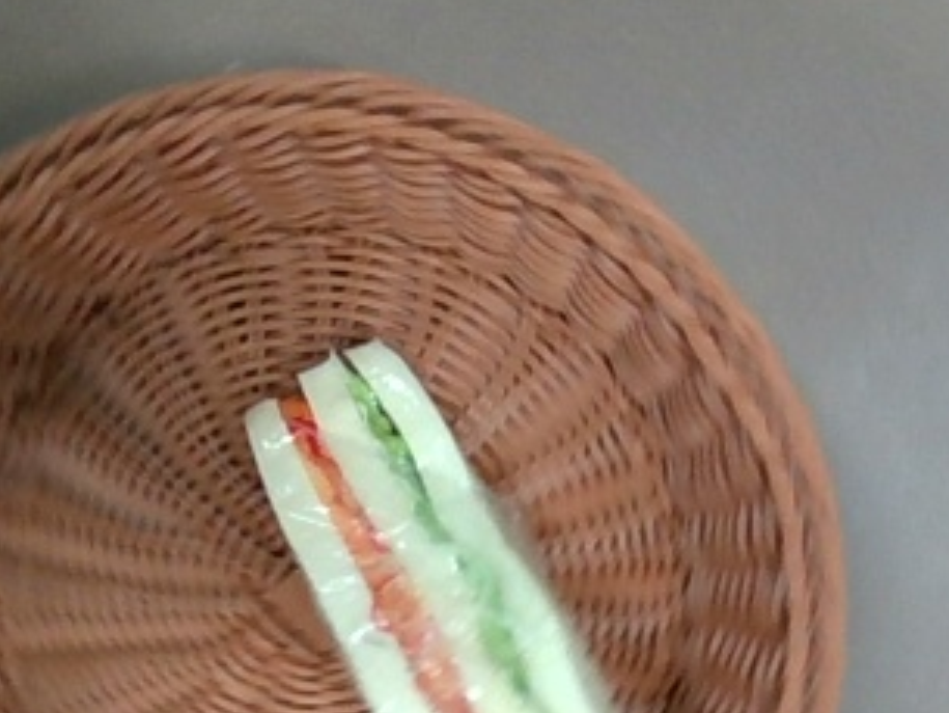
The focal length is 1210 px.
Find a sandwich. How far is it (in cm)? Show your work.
Position in the image: (474, 674)
Edge pixels: (351, 673), (541, 579)
Size in the image = sqrt((541 - 351)**2 + (673 - 579)**2) = 212 px
Physical size ~ 5.0 cm
Distance = focal length * physical size / size in the image = 1210 * 5.0 / 212 = 28.5 cm
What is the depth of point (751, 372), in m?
0.31
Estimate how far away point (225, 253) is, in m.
0.35
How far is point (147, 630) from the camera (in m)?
0.37
